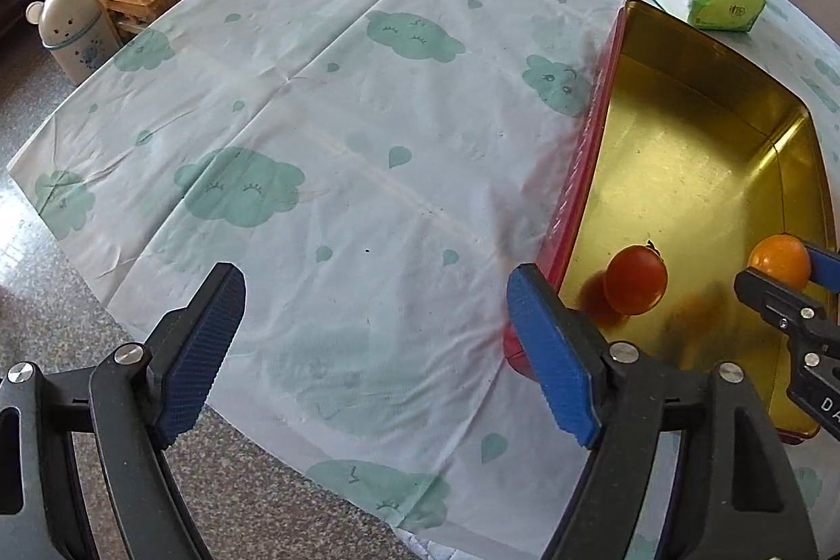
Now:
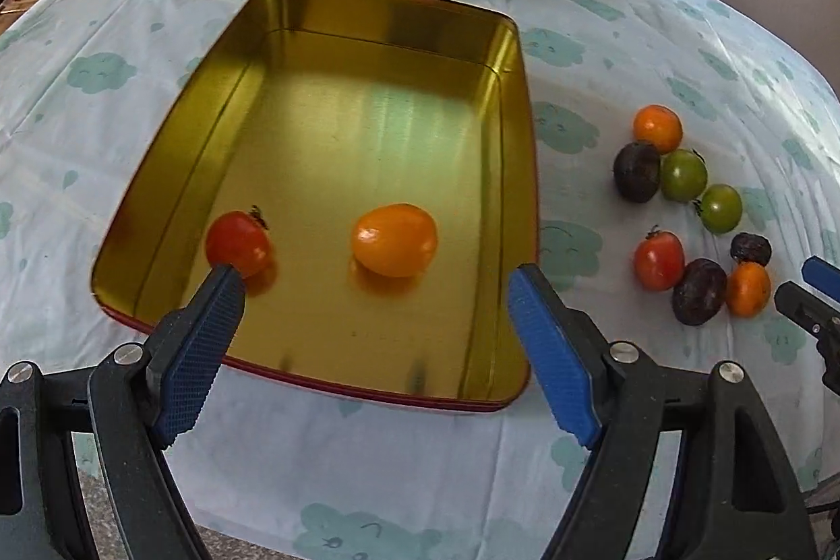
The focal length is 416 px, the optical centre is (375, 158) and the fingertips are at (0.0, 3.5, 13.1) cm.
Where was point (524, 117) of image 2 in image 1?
[822, 205]
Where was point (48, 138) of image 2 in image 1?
[353, 97]
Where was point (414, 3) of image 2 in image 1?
[738, 65]
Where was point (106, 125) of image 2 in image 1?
[441, 102]
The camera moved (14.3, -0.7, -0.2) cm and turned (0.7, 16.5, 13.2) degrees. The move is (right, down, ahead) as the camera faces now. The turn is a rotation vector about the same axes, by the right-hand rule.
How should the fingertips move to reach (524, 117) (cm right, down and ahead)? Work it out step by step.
Match in image 1: (822, 205)
Lens distortion: too large to triangulate
Estimated depth ~ 20.9 cm
Right of the camera ~ 7.8 cm
Down from the camera ~ -2.2 cm
Offset = (right, down, depth) - fingertips = (7.8, -2.2, 20.9) - (0.0, 3.5, 13.1) = (7.8, -5.7, 7.8) cm
Between the fingers? no
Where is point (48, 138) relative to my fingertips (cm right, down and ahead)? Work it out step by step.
Match in image 1: (353, 97)
Lens distortion: too large to triangulate
Estimated depth ~ 22.5 cm
Right of the camera ~ -22.9 cm
Down from the camera ~ -1.4 cm
Offset = (right, down, depth) - fingertips = (-22.9, -1.4, 22.5) - (0.0, 3.5, 13.1) = (-22.9, -4.9, 9.4) cm
Between the fingers? no
